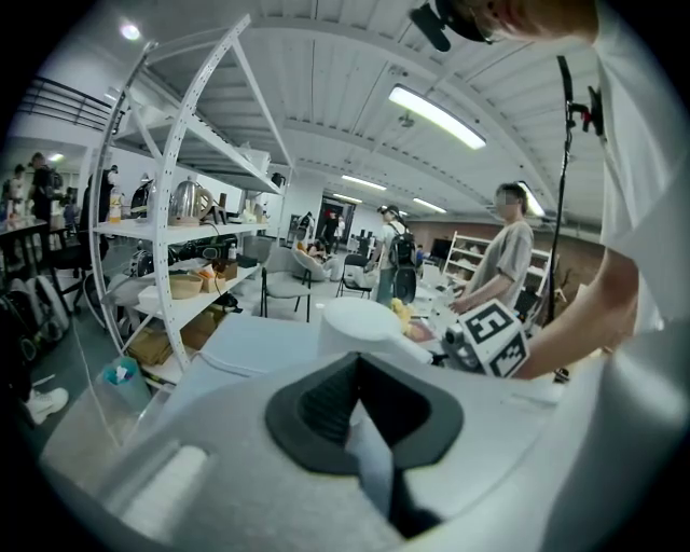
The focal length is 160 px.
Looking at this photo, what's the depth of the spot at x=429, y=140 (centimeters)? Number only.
203.1

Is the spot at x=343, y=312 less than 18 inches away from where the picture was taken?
Yes

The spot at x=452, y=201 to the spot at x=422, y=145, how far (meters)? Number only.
2.745

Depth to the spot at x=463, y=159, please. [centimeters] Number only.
215.7

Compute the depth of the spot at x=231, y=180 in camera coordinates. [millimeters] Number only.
1309

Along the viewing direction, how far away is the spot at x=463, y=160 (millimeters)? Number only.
2191

